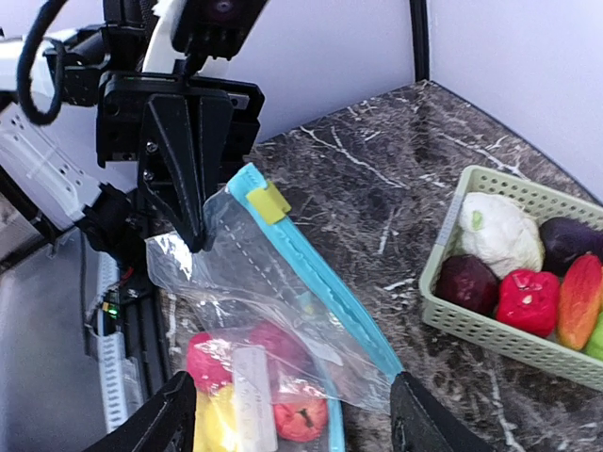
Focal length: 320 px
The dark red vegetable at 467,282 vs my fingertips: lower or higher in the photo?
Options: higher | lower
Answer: higher
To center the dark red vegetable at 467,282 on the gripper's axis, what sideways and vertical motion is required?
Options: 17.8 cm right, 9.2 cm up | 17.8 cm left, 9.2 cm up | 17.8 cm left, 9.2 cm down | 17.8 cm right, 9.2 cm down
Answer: 17.8 cm right, 9.2 cm down
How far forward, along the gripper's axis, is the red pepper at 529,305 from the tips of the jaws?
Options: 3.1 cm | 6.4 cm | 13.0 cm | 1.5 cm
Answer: 13.0 cm
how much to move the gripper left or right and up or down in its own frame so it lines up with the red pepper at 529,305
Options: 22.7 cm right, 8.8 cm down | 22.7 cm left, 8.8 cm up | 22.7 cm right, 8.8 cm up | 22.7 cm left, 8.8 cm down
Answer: 22.7 cm right, 8.8 cm down
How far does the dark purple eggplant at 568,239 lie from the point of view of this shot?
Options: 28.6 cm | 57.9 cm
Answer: 28.6 cm
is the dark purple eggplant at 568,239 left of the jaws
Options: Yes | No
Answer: No
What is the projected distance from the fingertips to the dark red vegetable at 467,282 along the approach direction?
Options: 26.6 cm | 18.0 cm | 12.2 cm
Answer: 18.0 cm
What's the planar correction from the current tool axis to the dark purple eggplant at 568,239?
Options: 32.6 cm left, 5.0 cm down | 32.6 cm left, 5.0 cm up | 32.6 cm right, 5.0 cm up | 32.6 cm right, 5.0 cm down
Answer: 32.6 cm right, 5.0 cm down
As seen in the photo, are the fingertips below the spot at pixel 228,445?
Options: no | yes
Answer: no
